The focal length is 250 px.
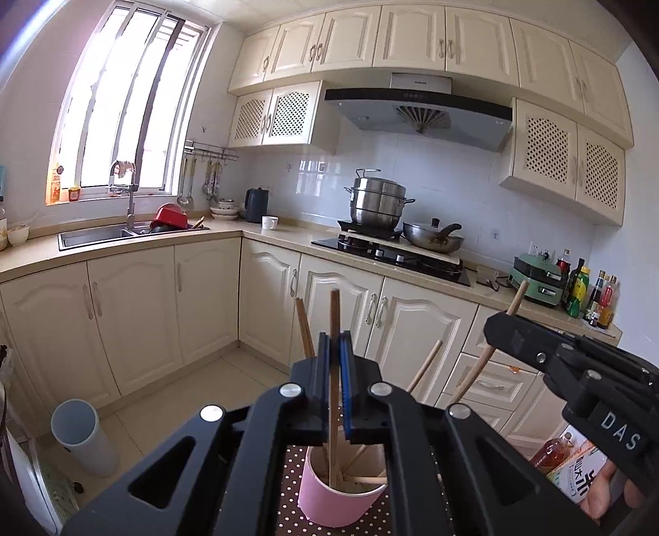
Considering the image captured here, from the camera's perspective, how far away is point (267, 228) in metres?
1.471

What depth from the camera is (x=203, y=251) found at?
1.173 metres

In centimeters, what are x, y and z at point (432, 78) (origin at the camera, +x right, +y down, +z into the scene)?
(50.0, -97.7, 90.0)

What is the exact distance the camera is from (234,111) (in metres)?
1.507

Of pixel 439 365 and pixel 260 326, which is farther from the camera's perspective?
pixel 260 326

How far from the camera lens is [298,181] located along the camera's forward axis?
1708 millimetres

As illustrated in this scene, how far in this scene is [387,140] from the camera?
1.387m

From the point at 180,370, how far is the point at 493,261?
6.274 ft

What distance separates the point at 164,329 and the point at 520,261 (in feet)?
5.982

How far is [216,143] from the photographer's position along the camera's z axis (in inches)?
59.52

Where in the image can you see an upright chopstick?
(335, 305)

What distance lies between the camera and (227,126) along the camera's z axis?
5.013 ft

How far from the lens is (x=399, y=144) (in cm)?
136.0

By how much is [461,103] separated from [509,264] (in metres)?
0.935

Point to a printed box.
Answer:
(569, 466)

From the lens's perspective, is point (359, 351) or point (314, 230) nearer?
point (359, 351)

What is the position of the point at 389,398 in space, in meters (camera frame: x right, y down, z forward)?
(0.018, 0.038, 0.072)

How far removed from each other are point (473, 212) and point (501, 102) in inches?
27.02

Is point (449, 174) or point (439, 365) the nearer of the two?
point (439, 365)

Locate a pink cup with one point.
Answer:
(330, 507)

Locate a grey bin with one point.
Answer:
(82,437)
